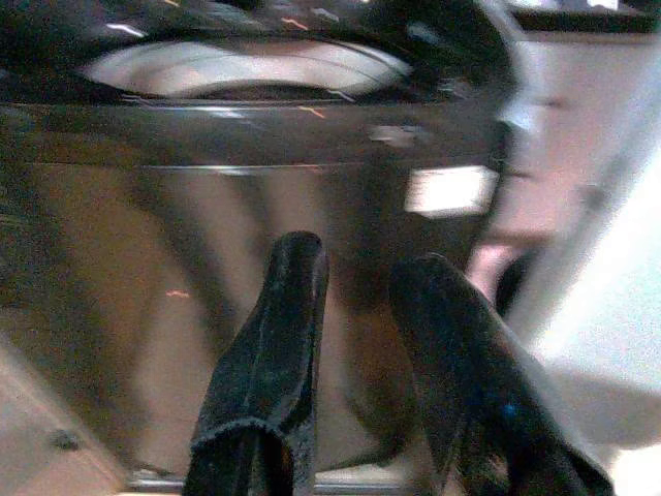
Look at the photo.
(1) Find the real distance, not the image one, between the spot at <369, 144> and the spot at <275, 336>. I need it in inches. Round it. Tell me briefly.
Solution: Estimated: 11 inches.
(2) Estimate, in the real 3D scene, the distance from the spot at <283, 290> to the spot at <411, 167>. I need it in inches. Round it. Tell me briefly.
Solution: About 11 inches.
(3) From the camera, how far is the spot at <475, 296>? I need it in inches. Round it. Tell me briefly.
Solution: Roughly 3 inches.
(4) How far is the spot at <369, 144> from me, looking through this camera? I need it in inches. Round it. Tell me briefly.
Solution: It's roughly 13 inches from the lens.
(5) Less than 5.2 inches from the camera: is that where the spot at <472, 360> is? Answer yes or no.
Solution: yes
(6) closest to cam between the spot at <411, 167> and the spot at <275, 336>? Tell me briefly.
Solution: The spot at <275, 336> is closer to the camera.
(7) How far from the camera would you say the spot at <283, 290> is? I need it in inches. Round it. Tell me briefly.
Solution: It's roughly 3 inches from the lens.
